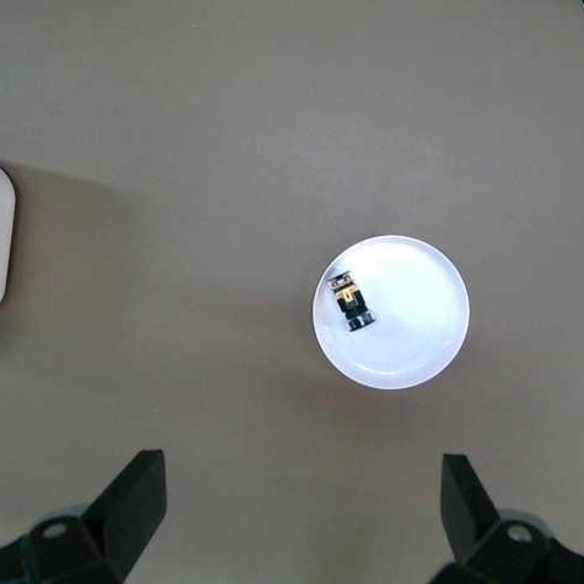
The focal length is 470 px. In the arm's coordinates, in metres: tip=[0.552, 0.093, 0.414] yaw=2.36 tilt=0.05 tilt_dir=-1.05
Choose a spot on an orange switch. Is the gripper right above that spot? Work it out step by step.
Orange switch: pixel (353, 303)
Where the gripper would land: (342, 311)
Offset right in the picture ≈ 0.013 m
Offset up in the picture ≈ 0.010 m
Picture right, in the arm's axes = (cos(yaw), sin(yaw)) = (cos(2.36), sin(2.36)) = (-0.710, 0.704)
Picture up, in the arm's axes = (-sin(yaw), cos(yaw)) = (-0.704, -0.710)
Move = offset right · picture right + offset up · picture up = 0.013 · (-0.710, 0.704) + 0.010 · (-0.704, -0.710) = (-0.016, 0.002) m
Target = tip + move = (0.552, 0.093) + (-0.016, 0.002) = (0.536, 0.095) m
Distance to move = √((-0.016)² + 0.002²) = 0.016 m
Lined up (within 0.02 m)? 0.016 < 0.02, so yes
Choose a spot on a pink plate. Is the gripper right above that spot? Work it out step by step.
Pink plate: pixel (426, 340)
Where the gripper would land: (342, 311)
Offset right in the picture ≈ 0.101 m
Offset up in the picture ≈ -0.039 m
Picture right, in the arm's axes = (cos(yaw), sin(yaw)) = (cos(2.36), sin(2.36)) = (-0.710, 0.704)
Picture up, in the arm's axes = (-sin(yaw), cos(yaw)) = (-0.704, -0.710)
Move = offset right · picture right + offset up · picture up = 0.101 · (-0.710, 0.704) + (-0.039) · (-0.704, -0.710) = (-0.044, 0.099) m
Target = tip + move = (0.552, 0.093) + (-0.044, 0.099) = (0.508, 0.192) m
Distance to move = √((-0.044)² + 0.099²) = 0.108 m
Lined up (within 0.02 m)? 0.108 ≥ 0.02, so no
